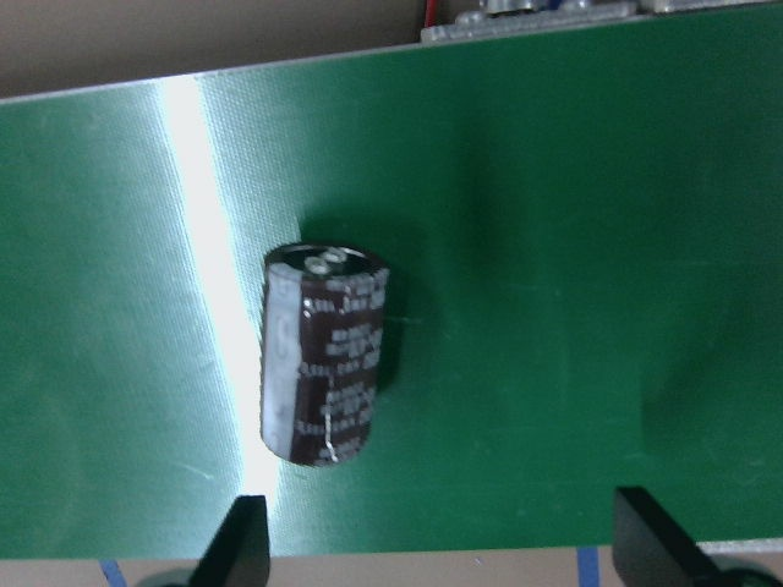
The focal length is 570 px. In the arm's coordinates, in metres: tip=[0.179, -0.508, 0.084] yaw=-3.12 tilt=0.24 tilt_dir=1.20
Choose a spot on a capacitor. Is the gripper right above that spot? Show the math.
Capacitor: at (324, 290)
Spot straight below the gripper: (438, 472)
Gap right in the picture ≈ -0.025 m
Gap up in the picture ≈ 0.068 m
Picture right, in the arm's axes = (cos(yaw), sin(yaw)) = (cos(-3.12), sin(-3.12)) = (-1.000, -0.022)
Picture up, in the arm's axes = (-sin(yaw), cos(yaw)) = (0.022, -1.000)
Move = gap right × picture right + gap up × picture up = -0.025 × (-1.000, -0.022) + 0.068 × (0.022, -1.000) = (0.026, -0.067) m
Goal = tip + move = (0.179, -0.508) + (0.026, -0.067) = (0.205, -0.575) m
Distance to move = √(0.026² + (-0.067)²) = 0.072 m
Lined up (within 0.02 m)? 0.072 ≥ 0.02, so no
